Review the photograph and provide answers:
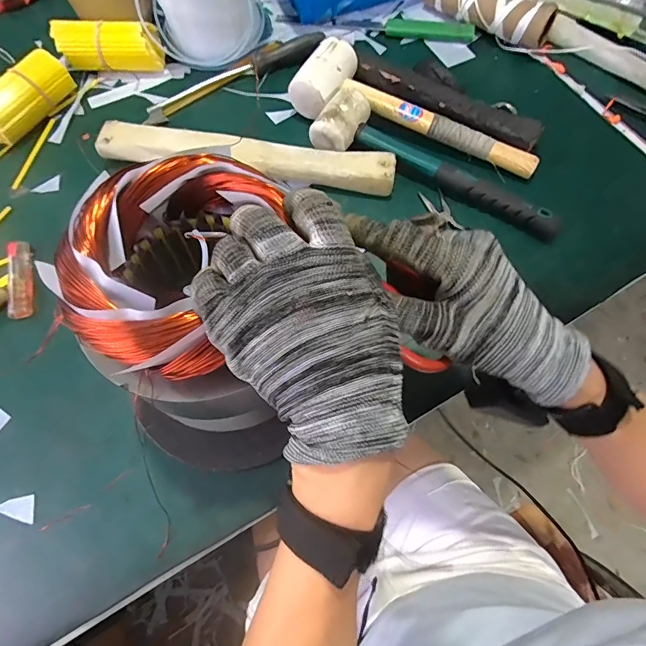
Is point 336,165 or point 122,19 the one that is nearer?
point 336,165

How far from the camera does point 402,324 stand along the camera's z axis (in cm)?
24.4

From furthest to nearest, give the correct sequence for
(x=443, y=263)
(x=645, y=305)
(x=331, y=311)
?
1. (x=645, y=305)
2. (x=443, y=263)
3. (x=331, y=311)

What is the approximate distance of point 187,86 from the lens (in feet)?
1.783

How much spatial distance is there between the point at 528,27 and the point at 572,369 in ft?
1.625

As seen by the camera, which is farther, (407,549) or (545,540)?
(545,540)

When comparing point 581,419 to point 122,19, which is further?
point 122,19

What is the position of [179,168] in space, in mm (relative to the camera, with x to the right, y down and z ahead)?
(-87, -94, 248)

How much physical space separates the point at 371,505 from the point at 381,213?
1.137 ft

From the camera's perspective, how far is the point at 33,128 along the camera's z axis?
0.502 m

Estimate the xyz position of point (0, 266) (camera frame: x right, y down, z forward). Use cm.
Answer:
(-34.5, -6.1, 43.6)

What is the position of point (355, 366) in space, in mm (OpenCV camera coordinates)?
(15, 20, 190)

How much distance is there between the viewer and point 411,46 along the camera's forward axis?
54.7 cm

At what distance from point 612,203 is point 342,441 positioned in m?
0.452

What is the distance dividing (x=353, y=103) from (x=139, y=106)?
27.3cm

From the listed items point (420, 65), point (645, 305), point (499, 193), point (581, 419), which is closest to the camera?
point (581, 419)

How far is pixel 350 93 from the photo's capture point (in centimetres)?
45.8

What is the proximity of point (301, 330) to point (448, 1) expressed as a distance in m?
0.592

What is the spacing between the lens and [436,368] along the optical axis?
247 mm

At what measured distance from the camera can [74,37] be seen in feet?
1.653

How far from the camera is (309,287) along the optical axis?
0.607ft

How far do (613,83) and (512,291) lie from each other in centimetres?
46.7

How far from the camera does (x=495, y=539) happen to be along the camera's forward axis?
46.9 centimetres
